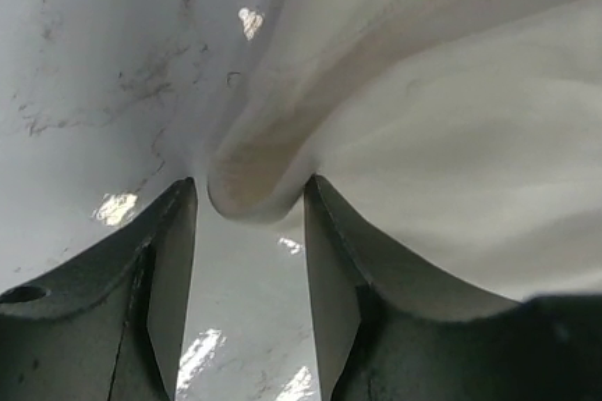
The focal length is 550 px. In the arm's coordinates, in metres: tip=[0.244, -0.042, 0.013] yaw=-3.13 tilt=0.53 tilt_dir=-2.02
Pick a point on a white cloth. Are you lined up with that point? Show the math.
White cloth: at (512, 142)
Spot straight below the gripper: (239, 180)
Offset right in the picture ≈ 0.090 m
Offset up in the picture ≈ 0.001 m
Picture right, in the arm's axes = (cos(yaw), sin(yaw)) = (cos(-3.13), sin(-3.13)) = (-1.000, -0.012)
Picture up, in the arm's axes = (-sin(yaw), cos(yaw)) = (0.012, -1.000)
Move = offset right × picture right + offset up × picture up = 0.090 × (-1.000, -0.012) + 0.001 × (0.012, -1.000) = (-0.090, -0.002) m
Target = tip + move = (0.244, -0.042) + (-0.090, -0.002) = (0.154, -0.044) m
Distance to move = √((-0.090)² + (-0.002)²) = 0.090 m
Lined up (within 0.02 m)? 0.090 ≥ 0.02, so no
